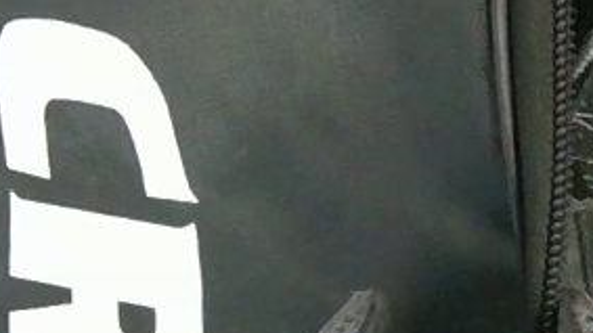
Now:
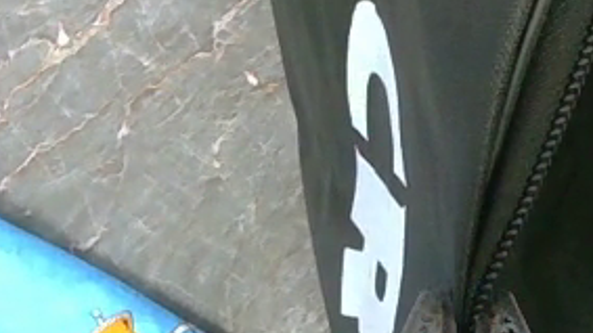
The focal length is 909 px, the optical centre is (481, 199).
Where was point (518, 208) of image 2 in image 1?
moved
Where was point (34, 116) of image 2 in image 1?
out of view
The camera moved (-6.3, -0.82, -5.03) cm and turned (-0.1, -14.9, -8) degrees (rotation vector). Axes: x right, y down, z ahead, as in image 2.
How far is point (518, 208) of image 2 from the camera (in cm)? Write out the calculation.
Match in image 1: it moved, so can't triangulate
Depth by eye ≈ 12.4 cm
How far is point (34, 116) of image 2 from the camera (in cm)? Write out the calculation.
Match in image 1: out of view, so can't triangulate
Depth by eye ≈ 34.2 cm
